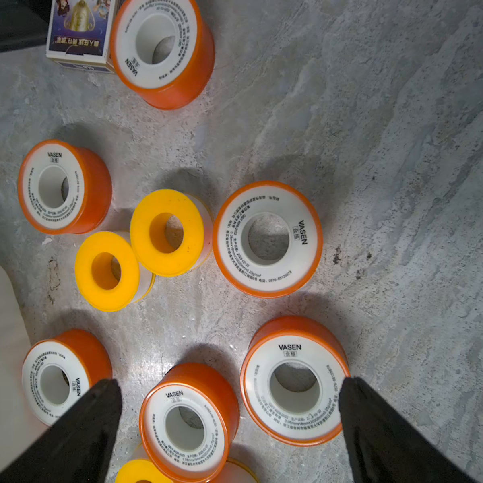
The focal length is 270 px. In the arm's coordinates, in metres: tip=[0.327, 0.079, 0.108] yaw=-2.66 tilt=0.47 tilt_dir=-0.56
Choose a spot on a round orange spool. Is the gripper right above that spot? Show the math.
Round orange spool: pixel (188, 451)
Spot straight below the gripper: (262, 304)
Gap right in the image ≈ -0.049 m
Gap up in the image ≈ -0.098 m
Image right, in the arm's axes = (cos(yaw), sin(yaw)) = (cos(-2.66), sin(-2.66)) = (-0.886, -0.463)
Image up, in the arm's axes = (-sin(yaw), cos(yaw)) = (0.463, -0.886)
Move = gap right × image right + gap up × image up = -0.049 × (-0.886, -0.463) + (-0.098) × (0.463, -0.886) = (-0.002, 0.110) m
Target = tip + move = (0.327, 0.079) + (-0.002, 0.110) = (0.325, 0.189) m
Length of the move = √((-0.002)² + 0.110²) = 0.110 m
Lined up (within 0.02 m)? 0.110 ≥ 0.02, so no
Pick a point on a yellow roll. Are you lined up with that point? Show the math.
Yellow roll: pixel (107, 292)
Spot straight below the gripper: (262, 304)
Gap right in the image ≈ -0.114 m
Gap up in the image ≈ 0.004 m
Image right, in the arm's axes = (cos(yaw), sin(yaw)) = (cos(-2.66), sin(-2.66)) = (-0.886, -0.463)
Image up, in the arm's axes = (-sin(yaw), cos(yaw)) = (0.463, -0.886)
Move = gap right × image right + gap up × image up = -0.114 × (-0.886, -0.463) + 0.004 × (0.463, -0.886) = (0.103, 0.049) m
Target = tip + move = (0.327, 0.079) + (0.103, 0.049) = (0.430, 0.128) m
Length of the move = √(0.103² + 0.049²) = 0.114 m
Lined up (within 0.02 m)? 0.114 ≥ 0.02, so no
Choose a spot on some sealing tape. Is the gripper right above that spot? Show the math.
Sealing tape: pixel (51, 203)
Spot straight below the gripper: (262, 304)
Gap right in the image ≈ -0.170 m
Gap up in the image ≈ 0.067 m
Image right, in the arm's axes = (cos(yaw), sin(yaw)) = (cos(-2.66), sin(-2.66)) = (-0.886, -0.463)
Image up, in the arm's axes = (-sin(yaw), cos(yaw)) = (0.463, -0.886)
Move = gap right × image right + gap up × image up = -0.170 × (-0.886, -0.463) + 0.067 × (0.463, -0.886) = (0.182, 0.019) m
Target = tip + move = (0.327, 0.079) + (0.182, 0.019) = (0.509, 0.098) m
Length of the move = √(0.182² + 0.019²) = 0.183 m
Lined up (within 0.02 m)? 0.183 ≥ 0.02, so no
